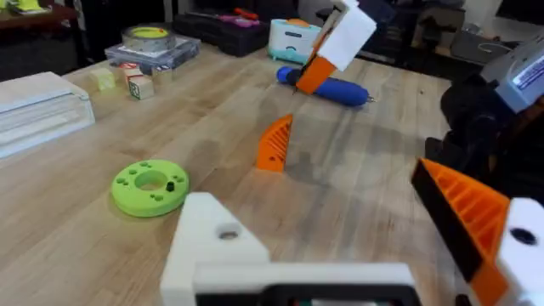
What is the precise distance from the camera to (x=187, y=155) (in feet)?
1.50

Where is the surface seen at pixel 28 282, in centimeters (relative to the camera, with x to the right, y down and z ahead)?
(-21.9, 11.5, 28.1)

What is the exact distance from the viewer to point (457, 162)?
0.43 m

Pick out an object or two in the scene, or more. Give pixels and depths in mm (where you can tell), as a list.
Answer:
- bare white holder [212, 246]
- blue screwdriver [334, 87]: 643 mm

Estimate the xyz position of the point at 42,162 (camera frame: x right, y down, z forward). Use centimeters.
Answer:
(-30.0, 0.9, 40.9)

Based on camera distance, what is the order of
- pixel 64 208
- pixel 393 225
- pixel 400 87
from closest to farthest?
pixel 64 208, pixel 393 225, pixel 400 87

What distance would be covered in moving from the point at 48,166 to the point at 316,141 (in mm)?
392

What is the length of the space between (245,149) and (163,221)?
17.9 centimetres

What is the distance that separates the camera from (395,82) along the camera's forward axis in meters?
0.80

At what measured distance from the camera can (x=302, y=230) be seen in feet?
1.21

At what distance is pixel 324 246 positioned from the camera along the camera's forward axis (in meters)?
0.35

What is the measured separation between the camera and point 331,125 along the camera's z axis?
580 millimetres

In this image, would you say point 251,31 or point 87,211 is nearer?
point 87,211

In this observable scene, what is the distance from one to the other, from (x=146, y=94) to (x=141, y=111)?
52 millimetres

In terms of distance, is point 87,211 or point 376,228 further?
point 376,228

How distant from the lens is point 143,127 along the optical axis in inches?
19.69

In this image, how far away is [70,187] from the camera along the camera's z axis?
379 millimetres

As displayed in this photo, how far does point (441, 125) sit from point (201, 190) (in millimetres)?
508
